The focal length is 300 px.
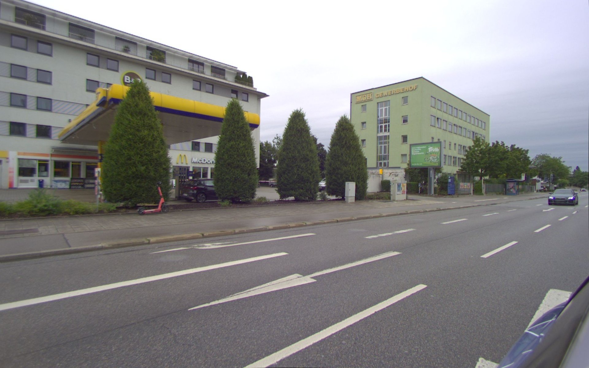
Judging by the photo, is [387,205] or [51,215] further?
[387,205]

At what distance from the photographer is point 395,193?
25347 mm

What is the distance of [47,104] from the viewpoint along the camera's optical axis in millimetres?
34348

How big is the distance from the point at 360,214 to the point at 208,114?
10024 millimetres

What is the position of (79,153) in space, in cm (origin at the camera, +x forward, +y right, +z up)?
(3304, -2289, 280)

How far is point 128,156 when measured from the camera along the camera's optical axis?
1209 centimetres

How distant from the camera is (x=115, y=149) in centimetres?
1214

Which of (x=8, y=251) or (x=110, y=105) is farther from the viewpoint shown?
(x=110, y=105)

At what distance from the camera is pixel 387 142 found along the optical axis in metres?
58.9

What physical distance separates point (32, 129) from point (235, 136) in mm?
27231

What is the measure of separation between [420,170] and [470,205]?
13.9m

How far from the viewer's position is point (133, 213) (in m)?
11.8

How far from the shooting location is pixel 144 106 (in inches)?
505

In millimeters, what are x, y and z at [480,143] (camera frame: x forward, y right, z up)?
(46379, 28955, 5454)

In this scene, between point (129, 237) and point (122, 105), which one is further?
point (122, 105)

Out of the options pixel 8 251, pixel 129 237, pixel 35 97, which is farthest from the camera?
pixel 35 97

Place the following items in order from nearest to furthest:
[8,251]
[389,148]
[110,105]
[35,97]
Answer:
[8,251], [110,105], [35,97], [389,148]

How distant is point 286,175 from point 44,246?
44.4ft

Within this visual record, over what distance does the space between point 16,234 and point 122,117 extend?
6.12 metres

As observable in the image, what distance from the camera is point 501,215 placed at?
15.7 m

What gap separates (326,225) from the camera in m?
11.4

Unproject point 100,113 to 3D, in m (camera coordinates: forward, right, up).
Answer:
(16.54, -10.35, 3.52)

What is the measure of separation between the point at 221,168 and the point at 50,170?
2630cm
